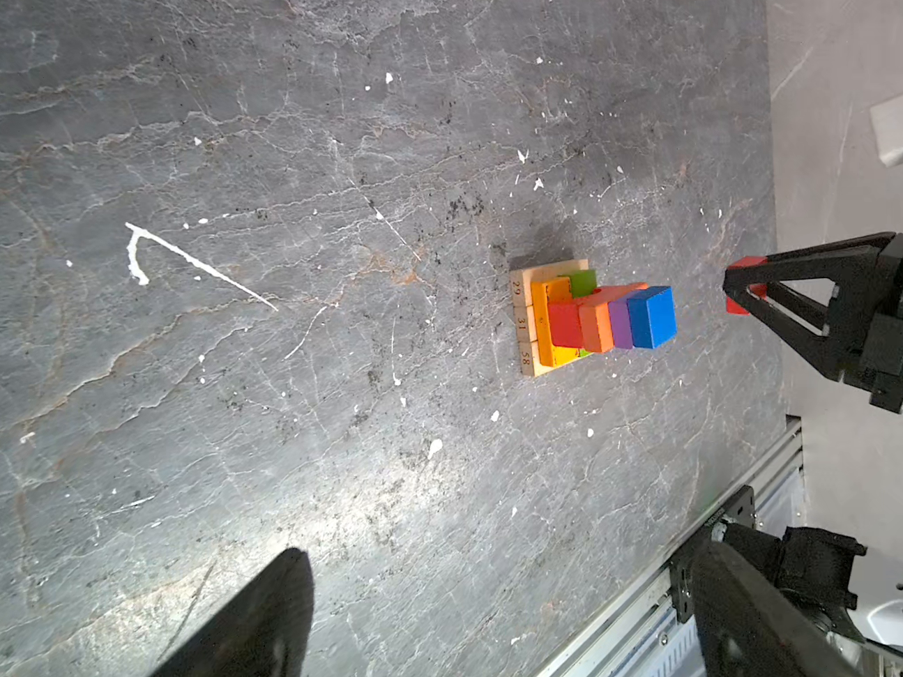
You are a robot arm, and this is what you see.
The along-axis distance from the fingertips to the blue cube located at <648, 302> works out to 19.1 centimeters.
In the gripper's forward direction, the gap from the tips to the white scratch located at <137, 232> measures 13.6 centimeters.
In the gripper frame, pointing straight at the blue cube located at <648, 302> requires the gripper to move down.
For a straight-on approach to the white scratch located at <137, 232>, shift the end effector 15.8 centimeters to the left and 2.3 centimeters up.
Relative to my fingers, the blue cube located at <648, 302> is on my right.
